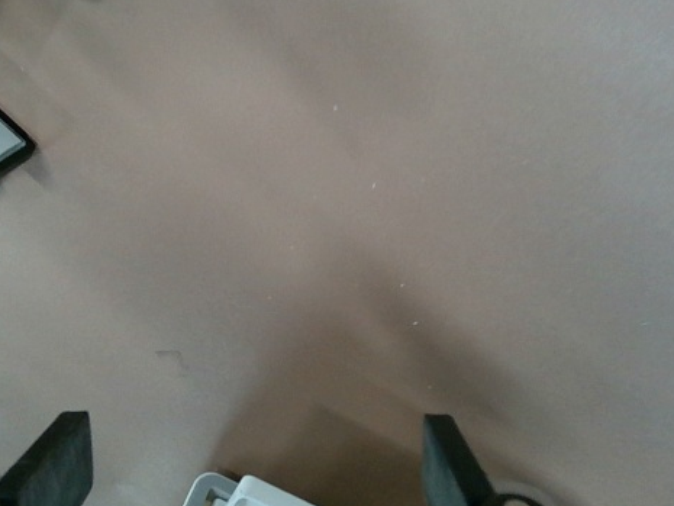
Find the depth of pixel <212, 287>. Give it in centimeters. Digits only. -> 33.8
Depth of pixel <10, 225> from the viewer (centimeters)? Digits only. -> 35.4
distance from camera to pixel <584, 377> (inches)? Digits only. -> 12.1
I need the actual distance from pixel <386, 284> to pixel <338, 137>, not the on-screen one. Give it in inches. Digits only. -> 3.4
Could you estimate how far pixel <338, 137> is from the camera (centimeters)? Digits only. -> 26.7
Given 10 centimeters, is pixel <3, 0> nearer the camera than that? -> Nope
